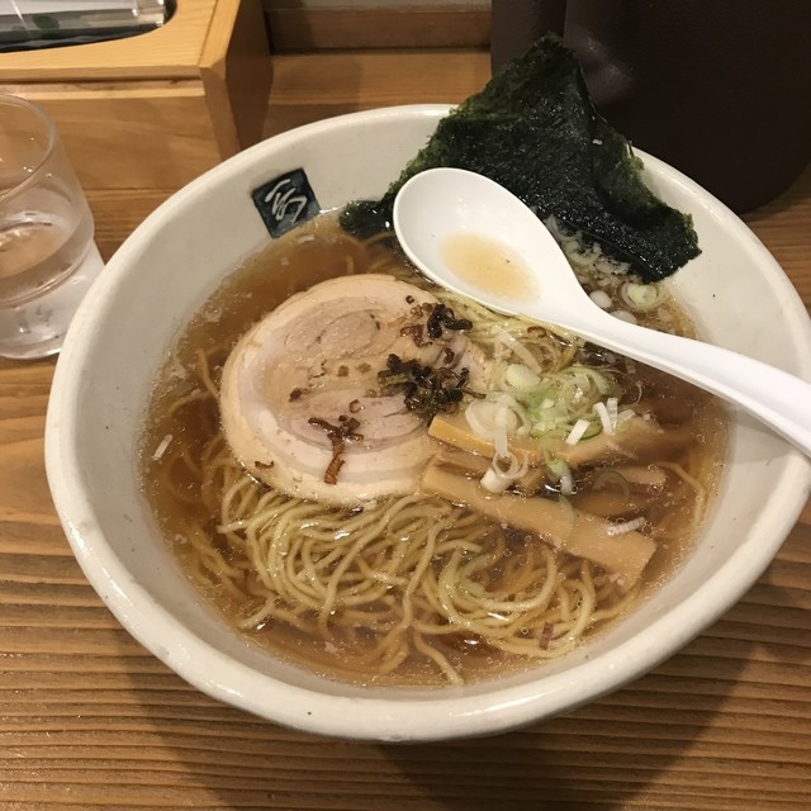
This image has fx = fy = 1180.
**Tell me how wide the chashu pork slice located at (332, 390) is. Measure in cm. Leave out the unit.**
7.1

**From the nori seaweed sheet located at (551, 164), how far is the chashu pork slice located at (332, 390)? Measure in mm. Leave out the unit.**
100

